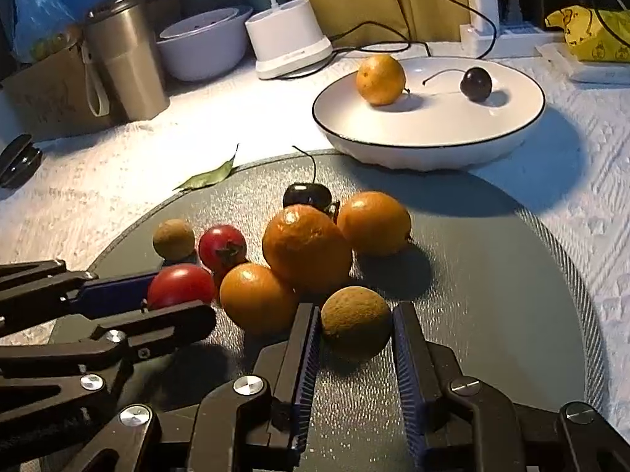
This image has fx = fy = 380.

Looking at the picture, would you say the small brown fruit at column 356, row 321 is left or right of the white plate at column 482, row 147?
Left.
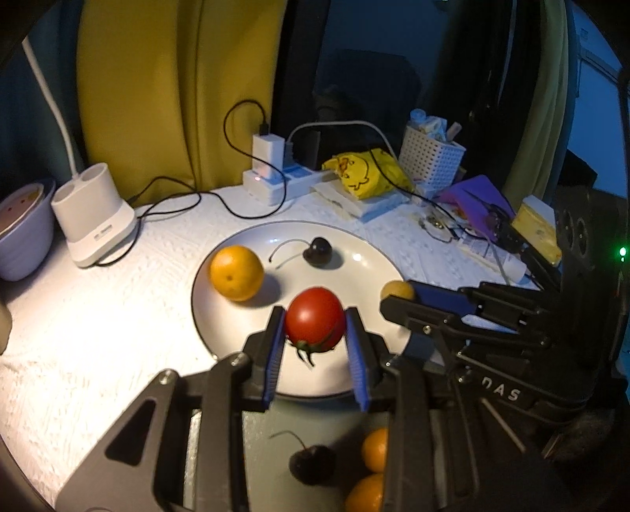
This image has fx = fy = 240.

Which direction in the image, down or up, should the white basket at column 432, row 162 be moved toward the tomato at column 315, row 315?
Down.
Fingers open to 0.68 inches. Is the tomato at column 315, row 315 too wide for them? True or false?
True.
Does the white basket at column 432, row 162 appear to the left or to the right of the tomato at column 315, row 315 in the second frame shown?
Right.
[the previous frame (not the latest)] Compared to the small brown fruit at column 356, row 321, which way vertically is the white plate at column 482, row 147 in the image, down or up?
Up.
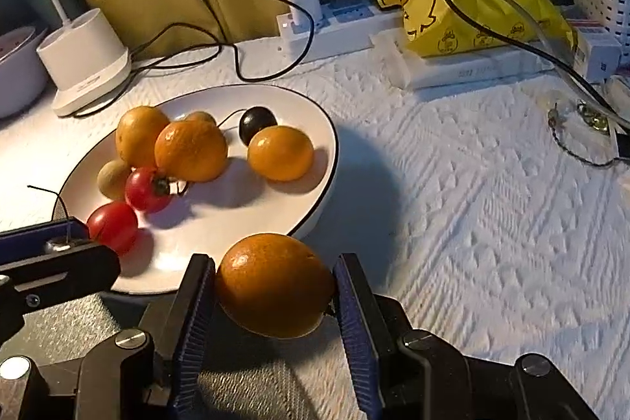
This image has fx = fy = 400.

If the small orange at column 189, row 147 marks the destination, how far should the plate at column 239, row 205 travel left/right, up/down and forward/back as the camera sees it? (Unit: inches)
1.1 inches to the left, 1.3 inches up, 0.2 inches back.
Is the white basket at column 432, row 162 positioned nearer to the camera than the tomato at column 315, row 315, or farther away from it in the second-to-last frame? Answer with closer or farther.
Farther.
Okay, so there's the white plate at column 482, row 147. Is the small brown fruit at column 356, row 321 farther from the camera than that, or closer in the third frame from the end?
Closer.
